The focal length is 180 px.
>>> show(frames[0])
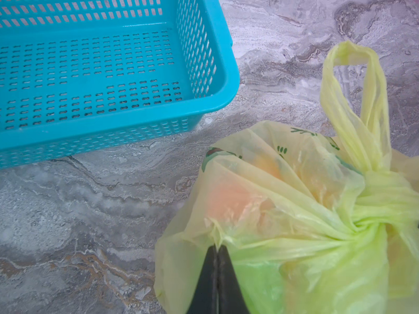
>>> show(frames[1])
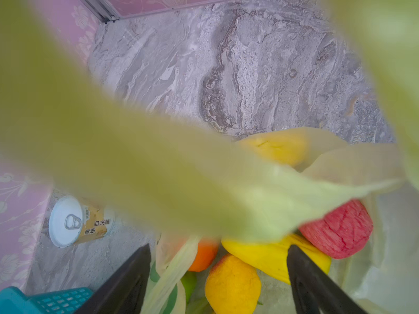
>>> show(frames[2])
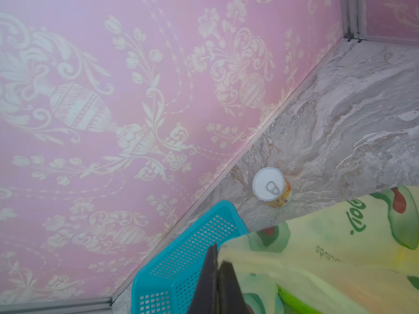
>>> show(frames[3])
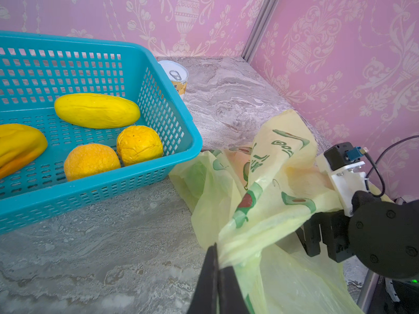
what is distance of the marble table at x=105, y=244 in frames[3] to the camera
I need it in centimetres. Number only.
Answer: 24.2
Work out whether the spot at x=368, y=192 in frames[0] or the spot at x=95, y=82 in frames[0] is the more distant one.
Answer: spot at x=95, y=82 in frames[0]
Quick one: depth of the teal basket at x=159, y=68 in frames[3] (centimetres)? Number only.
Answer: 32.1
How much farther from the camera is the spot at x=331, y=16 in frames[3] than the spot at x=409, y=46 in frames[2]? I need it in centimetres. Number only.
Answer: 15.1
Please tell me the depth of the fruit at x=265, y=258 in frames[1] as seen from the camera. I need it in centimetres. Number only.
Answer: 18.9
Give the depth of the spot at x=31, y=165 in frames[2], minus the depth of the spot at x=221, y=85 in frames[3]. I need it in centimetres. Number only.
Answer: -19.3
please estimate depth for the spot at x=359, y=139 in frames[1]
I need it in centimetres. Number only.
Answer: 22.0
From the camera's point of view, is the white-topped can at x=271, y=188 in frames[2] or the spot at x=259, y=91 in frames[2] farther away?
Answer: spot at x=259, y=91 in frames[2]
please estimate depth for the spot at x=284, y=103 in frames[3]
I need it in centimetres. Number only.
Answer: 62.0
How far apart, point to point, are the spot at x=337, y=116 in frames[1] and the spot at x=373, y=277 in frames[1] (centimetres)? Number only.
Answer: 18.7
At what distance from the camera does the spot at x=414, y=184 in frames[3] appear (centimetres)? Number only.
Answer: 47.6
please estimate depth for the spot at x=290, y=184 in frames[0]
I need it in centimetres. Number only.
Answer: 11.0
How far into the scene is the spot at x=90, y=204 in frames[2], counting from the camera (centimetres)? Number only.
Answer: 46.3
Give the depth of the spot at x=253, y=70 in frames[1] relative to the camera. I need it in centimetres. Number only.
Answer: 29.1
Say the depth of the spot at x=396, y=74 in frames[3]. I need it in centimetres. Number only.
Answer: 44.4
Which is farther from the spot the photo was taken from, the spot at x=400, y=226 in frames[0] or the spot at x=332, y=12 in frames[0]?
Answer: spot at x=332, y=12 in frames[0]
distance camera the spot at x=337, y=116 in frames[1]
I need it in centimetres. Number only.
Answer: 23.4
